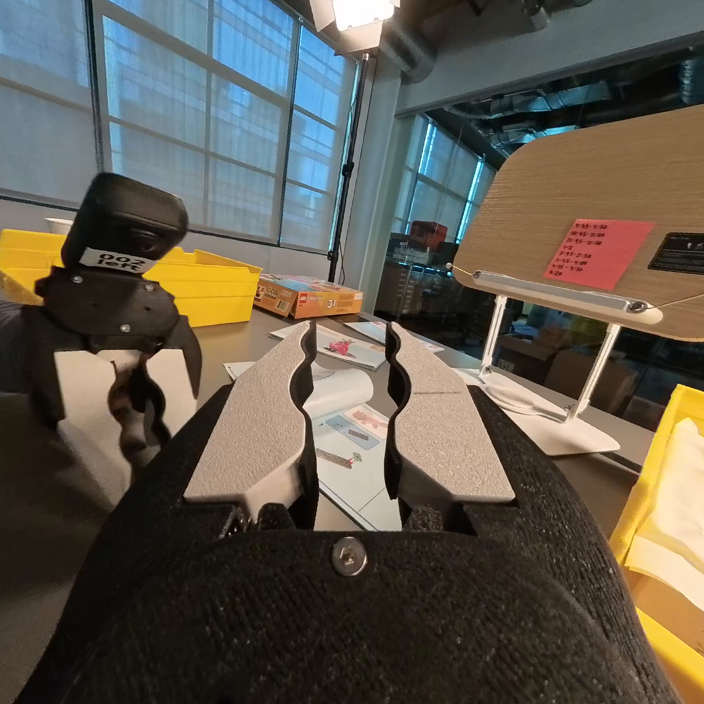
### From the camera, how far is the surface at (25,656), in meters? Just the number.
0.112

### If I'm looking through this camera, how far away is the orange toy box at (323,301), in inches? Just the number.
27.2

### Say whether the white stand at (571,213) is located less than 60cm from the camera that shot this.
yes

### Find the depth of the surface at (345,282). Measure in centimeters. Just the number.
397.2

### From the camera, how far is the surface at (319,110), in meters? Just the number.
3.190

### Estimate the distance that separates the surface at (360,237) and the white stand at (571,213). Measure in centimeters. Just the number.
358.4

